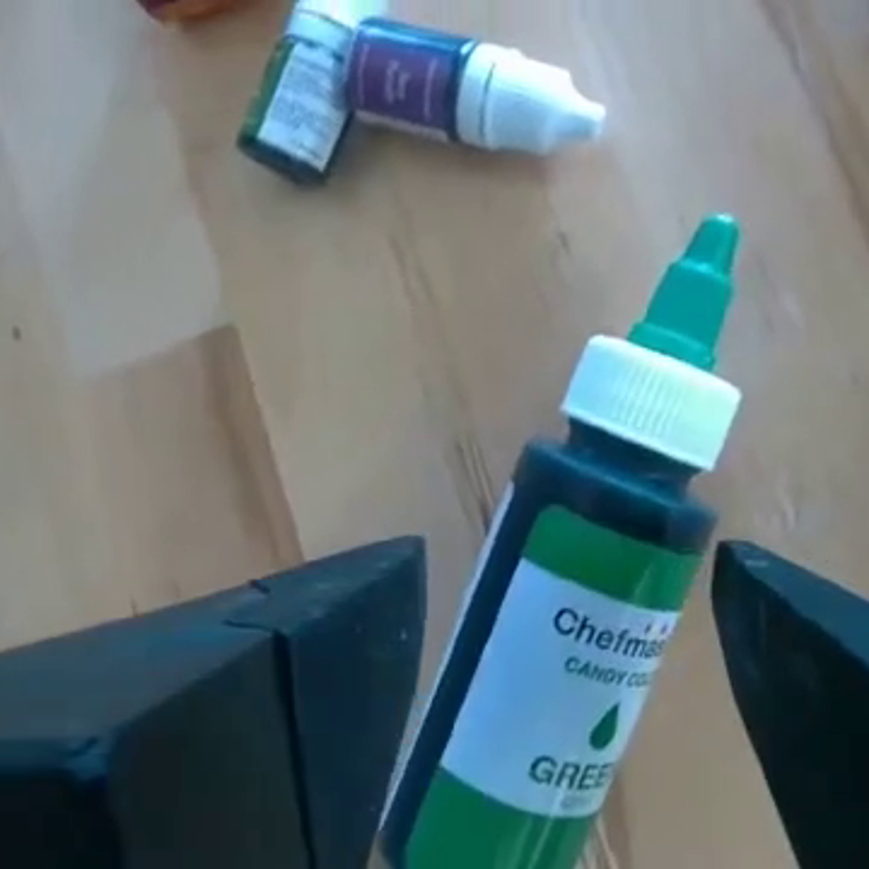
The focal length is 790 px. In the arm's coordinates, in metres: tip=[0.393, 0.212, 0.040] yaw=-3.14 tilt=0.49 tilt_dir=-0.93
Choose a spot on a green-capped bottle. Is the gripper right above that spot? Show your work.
Green-capped bottle: pixel (602, 602)
Where the gripper would land: (594, 560)
Gap right in the image ≈ 0.001 m
Gap up in the image ≈ -0.006 m
Image right, in the arm's axes = (cos(yaw), sin(yaw)) = (cos(-3.14), sin(-3.14)) = (-1.000, -0.002)
Image up, in the arm's axes = (-sin(yaw), cos(yaw)) = (0.002, -1.000)
Move = gap right × image right + gap up × image up = 0.001 × (-1.000, -0.002) + (-0.006) × (0.002, -1.000) = (-0.001, 0.006) m
Target = tip + move = (0.393, 0.212) + (-0.001, 0.006) = (0.392, 0.218) m
Distance to move = √((-0.001)² + 0.006²) = 0.006 m
Lined up (within 0.02 m)? 0.006 < 0.02, so yes
